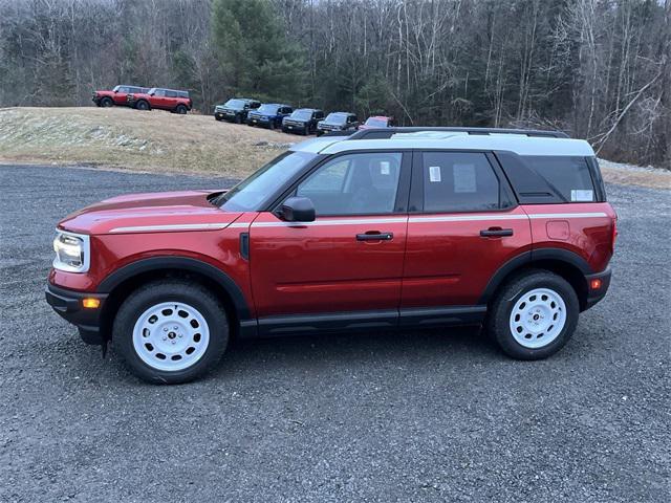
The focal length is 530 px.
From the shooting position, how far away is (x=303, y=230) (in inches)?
153

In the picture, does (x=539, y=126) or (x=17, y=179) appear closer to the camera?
(x=17, y=179)

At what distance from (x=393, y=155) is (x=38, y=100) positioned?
5978 cm

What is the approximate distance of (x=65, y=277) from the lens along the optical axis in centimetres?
376

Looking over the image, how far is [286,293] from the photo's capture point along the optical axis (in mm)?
3930

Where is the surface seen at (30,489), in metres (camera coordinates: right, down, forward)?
(-1.57, 1.23, 2.73)

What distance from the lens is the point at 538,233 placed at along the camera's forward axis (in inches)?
168

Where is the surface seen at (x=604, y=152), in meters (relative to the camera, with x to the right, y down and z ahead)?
(15.11, -5.57, 29.84)

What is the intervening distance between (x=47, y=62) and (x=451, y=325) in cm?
6662

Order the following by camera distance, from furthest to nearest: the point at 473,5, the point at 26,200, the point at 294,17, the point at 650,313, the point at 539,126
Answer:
1. the point at 294,17
2. the point at 473,5
3. the point at 539,126
4. the point at 26,200
5. the point at 650,313

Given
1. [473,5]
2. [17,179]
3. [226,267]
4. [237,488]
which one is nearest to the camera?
[237,488]

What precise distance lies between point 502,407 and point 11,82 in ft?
222

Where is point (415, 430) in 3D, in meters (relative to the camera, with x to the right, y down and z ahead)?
(0.50, 1.12, 3.34)

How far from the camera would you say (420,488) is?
9.19 feet

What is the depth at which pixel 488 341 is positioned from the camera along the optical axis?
479cm

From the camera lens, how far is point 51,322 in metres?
4.93

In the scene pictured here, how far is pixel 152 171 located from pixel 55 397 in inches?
629

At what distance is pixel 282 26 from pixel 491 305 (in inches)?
2159

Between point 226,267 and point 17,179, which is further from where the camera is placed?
point 17,179

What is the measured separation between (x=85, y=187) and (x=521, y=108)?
45.8 m

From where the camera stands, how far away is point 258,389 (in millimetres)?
3824

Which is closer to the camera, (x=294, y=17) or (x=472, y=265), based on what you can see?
(x=472, y=265)

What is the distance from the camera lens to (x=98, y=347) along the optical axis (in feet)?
14.7
